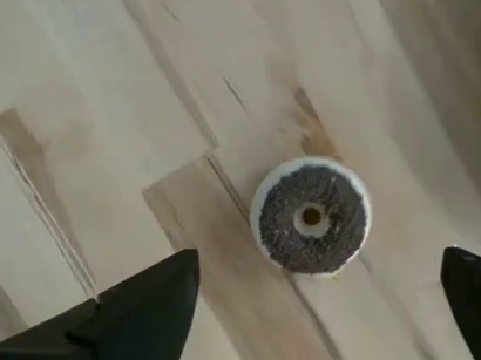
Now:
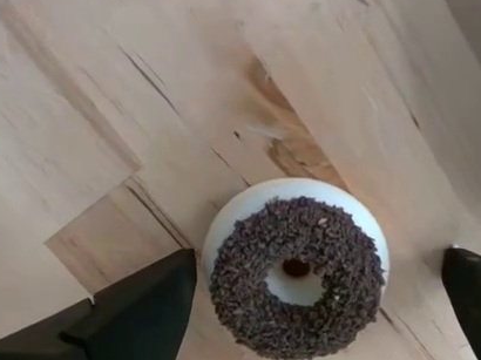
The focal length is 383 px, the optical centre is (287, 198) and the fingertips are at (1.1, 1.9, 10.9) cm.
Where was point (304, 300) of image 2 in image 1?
[315, 233]
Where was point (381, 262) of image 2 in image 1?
[365, 211]
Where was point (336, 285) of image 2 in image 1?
[337, 220]
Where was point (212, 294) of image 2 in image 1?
[261, 221]
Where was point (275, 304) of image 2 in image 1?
[297, 232]
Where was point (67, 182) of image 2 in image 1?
[167, 152]
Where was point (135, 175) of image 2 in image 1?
[213, 150]
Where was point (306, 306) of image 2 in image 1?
[317, 236]
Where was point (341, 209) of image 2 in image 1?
[343, 173]
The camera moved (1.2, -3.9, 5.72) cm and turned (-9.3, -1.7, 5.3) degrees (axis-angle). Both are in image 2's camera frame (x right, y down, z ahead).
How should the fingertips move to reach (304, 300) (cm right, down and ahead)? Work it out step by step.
Same point in image 1: (315, 233)
Lens distortion: small
Without the rotation = (315, 233) rotated by (9.3, 1.7, -5.3) degrees = (327, 168)
Parallax in y = 168 - 300 = -132 px
Pixels from centre = 168 - 198 = -30 px
Depth = (focal length * move down - pixels from centre * move ahead) / parallax = (383 * (-3.9) - (-30) * 5.72) / (-132) = (-1493.7 - (-171.6)) / (-132) = -1322.1 / (-132) = 10.0 cm
Right of the camera = (x - centre x) * depth / focal length = (304 - 287) * 10.0 / 383 = 0.4 cm
Down from the camera = (y - centre y) * depth / focal length = (300 - 198) * 10.0 / 383 = 2.7 cm
Offset = (right, down, depth) - fingertips = (0.4, 2.7, 10.0) - (1.1, 1.9, 10.9) = (-0.7, 0.8, -0.9) cm
Between the fingers? yes
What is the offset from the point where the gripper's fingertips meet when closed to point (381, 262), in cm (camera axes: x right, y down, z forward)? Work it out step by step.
Same point in image 1: (365, 211)
Lens distortion: small
Without the rotation = (365, 211) rotated by (9.3, 1.7, -5.3) degrees = (376, 141)
Parallax in y = 141 - 262 = -121 px
Pixels from centre = 141 - 198 = -57 px
Depth = (focal length * move down - pixels from centre * move ahead) / parallax = (383 * (-3.9) - (-57) * 5.72) / (-121) = (-1493.7 - (-326.04)) / (-121) = -1167.66 / (-121) = 9.7 cm
Right of the camera = (x - centre x) * depth / focal length = (381 - 287) * 9.7 / 383 = 2.4 cm
Down from the camera = (y - centre y) * depth / focal length = (262 - 198) * 9.7 / 383 = 1.6 cm
Offset = (right, down, depth) - fingertips = (2.4, 1.6, 9.7) - (1.1, 1.9, 10.9) = (1.3, -0.3, -1.2) cm
Between the fingers? yes
